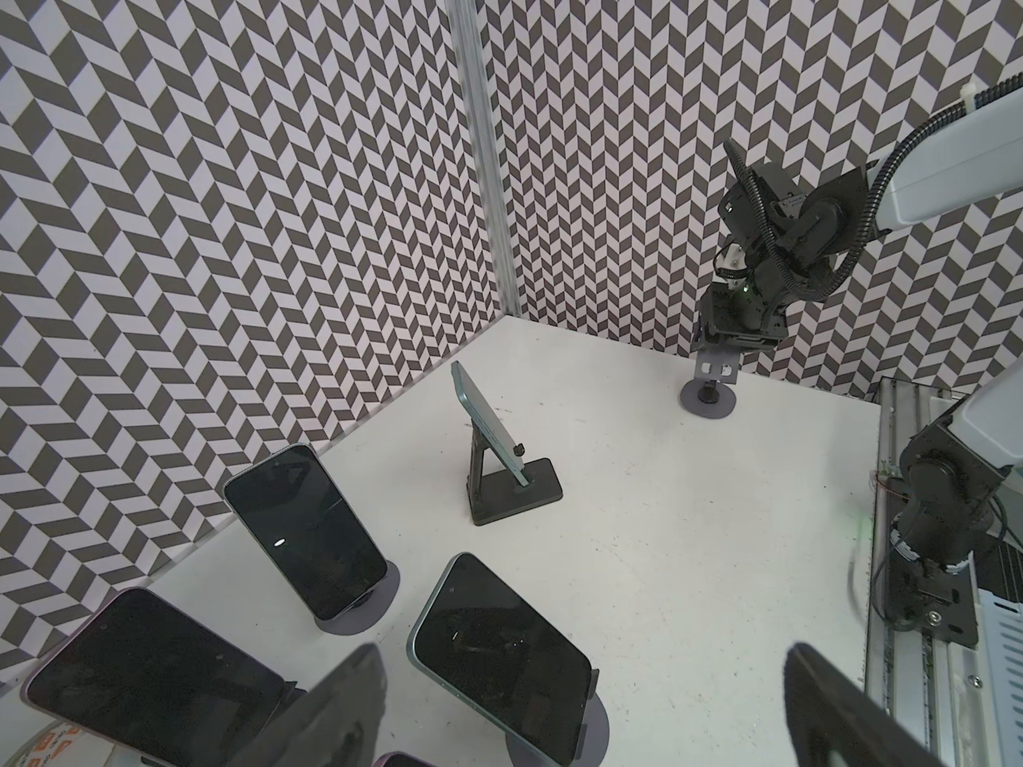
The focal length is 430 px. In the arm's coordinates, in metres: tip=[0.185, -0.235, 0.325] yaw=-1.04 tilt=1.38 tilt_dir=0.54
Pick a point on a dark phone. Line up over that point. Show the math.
Dark phone: pixel (147, 677)
Going straight down, the gripper lands: below the image
Gap right in the image ≈ -0.309 m
Gap up in the image ≈ 0.093 m
Image right, in the arm's axes = (cos(yaw), sin(yaw)) = (cos(-1.04), sin(-1.04)) = (0.506, -0.862)
Image up, in the arm's axes = (-sin(yaw), cos(yaw)) = (0.862, 0.506)
Move = gap right × image right + gap up × image up = -0.309 × (0.506, -0.862) + 0.093 × (0.862, 0.506) = (-0.076, 0.313) m
Target = tip + move = (0.185, -0.235) + (-0.076, 0.313) = (0.109, 0.078) m
Distance to move = √((-0.076)² + 0.313²) = 0.322 m
Already lined up (within 0.02 m)? 0.322 ≥ 0.02, so no
